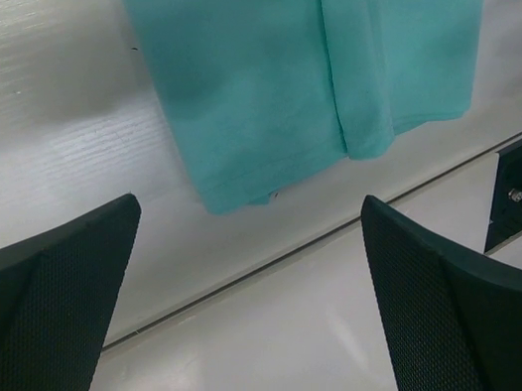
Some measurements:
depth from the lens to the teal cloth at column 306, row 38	197 mm
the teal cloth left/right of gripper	Right
